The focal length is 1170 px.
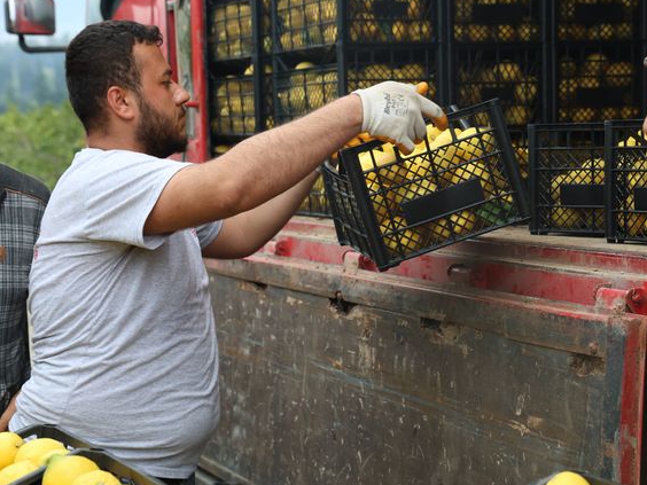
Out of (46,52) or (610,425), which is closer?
(610,425)

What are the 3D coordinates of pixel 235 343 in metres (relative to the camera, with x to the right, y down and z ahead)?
(-0.41, 0.47, 5.37)

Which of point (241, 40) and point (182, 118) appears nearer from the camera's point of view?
point (182, 118)

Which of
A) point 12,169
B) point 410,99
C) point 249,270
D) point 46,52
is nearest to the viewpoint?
point 410,99

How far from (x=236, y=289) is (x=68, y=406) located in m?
2.21

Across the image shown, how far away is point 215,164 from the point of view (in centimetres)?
294

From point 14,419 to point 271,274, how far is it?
5.95 ft

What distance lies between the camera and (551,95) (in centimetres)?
507

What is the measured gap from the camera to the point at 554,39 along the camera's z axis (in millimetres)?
5121

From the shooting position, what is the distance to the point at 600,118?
5.40m

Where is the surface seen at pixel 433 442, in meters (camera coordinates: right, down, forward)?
(0.38, 0.68, 3.99)

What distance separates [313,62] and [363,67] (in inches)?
28.4

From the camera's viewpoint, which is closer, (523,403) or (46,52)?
(523,403)

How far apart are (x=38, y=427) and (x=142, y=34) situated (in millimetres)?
1232

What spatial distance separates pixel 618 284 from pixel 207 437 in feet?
4.17

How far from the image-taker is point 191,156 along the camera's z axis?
253 inches

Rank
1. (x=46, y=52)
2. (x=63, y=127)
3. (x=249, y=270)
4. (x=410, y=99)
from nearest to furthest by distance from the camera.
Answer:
(x=410, y=99), (x=249, y=270), (x=46, y=52), (x=63, y=127)

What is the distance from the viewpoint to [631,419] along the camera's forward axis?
324cm

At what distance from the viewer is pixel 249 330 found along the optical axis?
5.25m

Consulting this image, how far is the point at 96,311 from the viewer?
321 centimetres

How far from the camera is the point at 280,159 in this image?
117 inches

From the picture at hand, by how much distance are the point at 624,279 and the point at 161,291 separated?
1.33m

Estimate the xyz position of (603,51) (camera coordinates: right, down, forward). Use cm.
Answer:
(129, -88, 538)
